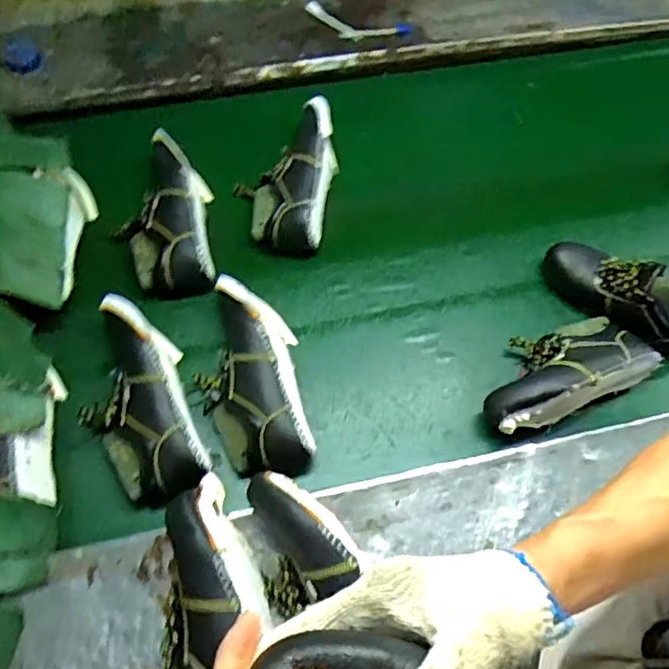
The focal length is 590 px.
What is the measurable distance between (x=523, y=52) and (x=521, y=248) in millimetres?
465

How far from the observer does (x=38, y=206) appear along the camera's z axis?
2.820 ft

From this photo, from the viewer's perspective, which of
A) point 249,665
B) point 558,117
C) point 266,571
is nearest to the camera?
point 249,665

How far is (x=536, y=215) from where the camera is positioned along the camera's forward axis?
1091mm

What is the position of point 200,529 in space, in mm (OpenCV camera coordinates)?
(-143, 208, 629)

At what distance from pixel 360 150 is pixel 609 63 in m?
0.589

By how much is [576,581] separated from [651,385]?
2.247ft

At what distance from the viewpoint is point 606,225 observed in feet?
3.256

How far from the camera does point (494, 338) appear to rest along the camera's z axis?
916 millimetres

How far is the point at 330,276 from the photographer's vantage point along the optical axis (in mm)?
954

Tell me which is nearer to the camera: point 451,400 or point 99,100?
point 451,400

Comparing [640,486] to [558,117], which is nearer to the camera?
[640,486]

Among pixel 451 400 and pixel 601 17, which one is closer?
pixel 451 400

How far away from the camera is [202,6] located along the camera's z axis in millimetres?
1145

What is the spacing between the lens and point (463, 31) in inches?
45.22

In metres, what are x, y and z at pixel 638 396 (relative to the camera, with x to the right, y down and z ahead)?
(0.479, 0.097, 0.929)

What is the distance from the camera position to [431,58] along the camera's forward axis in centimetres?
113.6

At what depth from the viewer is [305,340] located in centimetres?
90.1

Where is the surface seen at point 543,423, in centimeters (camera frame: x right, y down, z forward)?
(29.0, 12.3, 81.9)

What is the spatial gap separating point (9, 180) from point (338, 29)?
2.244 ft

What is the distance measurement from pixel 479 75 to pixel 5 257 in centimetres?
92.4

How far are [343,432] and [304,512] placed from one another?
217 mm

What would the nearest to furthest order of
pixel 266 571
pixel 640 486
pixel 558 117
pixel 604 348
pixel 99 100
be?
1. pixel 640 486
2. pixel 266 571
3. pixel 604 348
4. pixel 99 100
5. pixel 558 117
